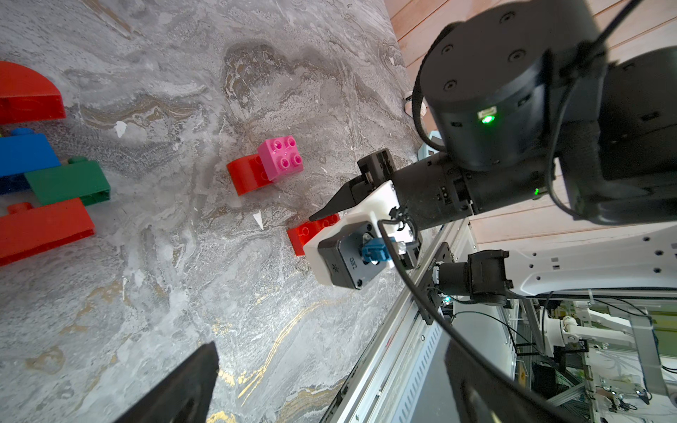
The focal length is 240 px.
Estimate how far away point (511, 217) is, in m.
0.660
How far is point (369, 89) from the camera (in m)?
0.453
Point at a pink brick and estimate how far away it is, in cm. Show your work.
Pixel: (281, 157)
Endpoints: (262, 163), (298, 150)
Apparent size = √((298 − 262)² + (163 − 150)²) = 38 px
Physical size ≈ 3.6 cm
Depth = focal length × physical size ÷ apparent size = 240 × 3.6 ÷ 38 = 22.7 cm
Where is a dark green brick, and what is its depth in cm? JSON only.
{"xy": [67, 183], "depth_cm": 14.2}
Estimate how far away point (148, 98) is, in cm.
20.5
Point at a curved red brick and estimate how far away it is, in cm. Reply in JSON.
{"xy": [245, 177], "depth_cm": 23.4}
